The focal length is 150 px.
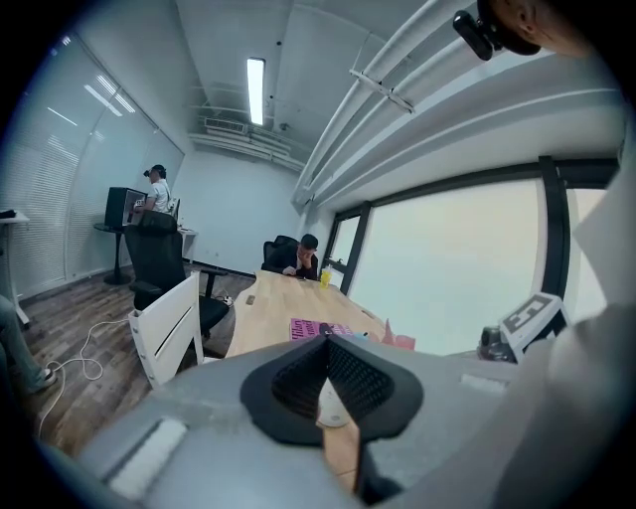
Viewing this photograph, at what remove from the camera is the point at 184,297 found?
14.37 inches

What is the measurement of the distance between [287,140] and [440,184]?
9.952 ft

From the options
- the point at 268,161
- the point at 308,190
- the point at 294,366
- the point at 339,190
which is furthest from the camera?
the point at 268,161

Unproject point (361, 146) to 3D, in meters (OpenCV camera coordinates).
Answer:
(0.339, -0.949, 1.074)

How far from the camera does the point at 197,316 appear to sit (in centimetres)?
47.4

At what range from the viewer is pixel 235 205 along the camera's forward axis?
2963 millimetres

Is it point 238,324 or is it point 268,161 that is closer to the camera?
point 238,324

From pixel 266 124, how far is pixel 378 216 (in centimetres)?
287.4

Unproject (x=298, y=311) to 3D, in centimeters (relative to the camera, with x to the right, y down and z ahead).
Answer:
(-10.6, 25.1, 67.7)

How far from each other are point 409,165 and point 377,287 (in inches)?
41.94

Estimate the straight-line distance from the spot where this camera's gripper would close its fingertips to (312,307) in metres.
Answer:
0.701

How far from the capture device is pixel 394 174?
40.05 inches

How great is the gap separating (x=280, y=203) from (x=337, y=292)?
279.9cm

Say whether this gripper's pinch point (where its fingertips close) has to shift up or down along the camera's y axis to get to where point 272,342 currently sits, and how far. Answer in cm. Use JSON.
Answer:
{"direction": "down", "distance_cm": 20.2}

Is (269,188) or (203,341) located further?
(269,188)

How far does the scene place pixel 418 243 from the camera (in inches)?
40.98

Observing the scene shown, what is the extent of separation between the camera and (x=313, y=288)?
3.775 feet

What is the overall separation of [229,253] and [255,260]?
63.5 cm

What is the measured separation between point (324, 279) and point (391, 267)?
60.5 centimetres

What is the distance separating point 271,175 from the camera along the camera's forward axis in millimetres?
3123

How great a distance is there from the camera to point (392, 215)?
4.510 ft

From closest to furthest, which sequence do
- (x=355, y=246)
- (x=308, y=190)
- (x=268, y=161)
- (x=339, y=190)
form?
(x=355, y=246)
(x=339, y=190)
(x=308, y=190)
(x=268, y=161)

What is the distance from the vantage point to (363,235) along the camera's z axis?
1699 millimetres

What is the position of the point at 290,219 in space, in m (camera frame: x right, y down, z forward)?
(-0.710, -0.916, 3.390)

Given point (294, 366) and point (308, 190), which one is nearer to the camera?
point (294, 366)

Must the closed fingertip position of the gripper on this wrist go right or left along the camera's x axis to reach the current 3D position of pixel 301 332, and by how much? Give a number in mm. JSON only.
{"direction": "left", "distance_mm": 72}

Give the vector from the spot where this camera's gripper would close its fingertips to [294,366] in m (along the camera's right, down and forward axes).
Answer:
(-0.022, 0.002, -0.043)
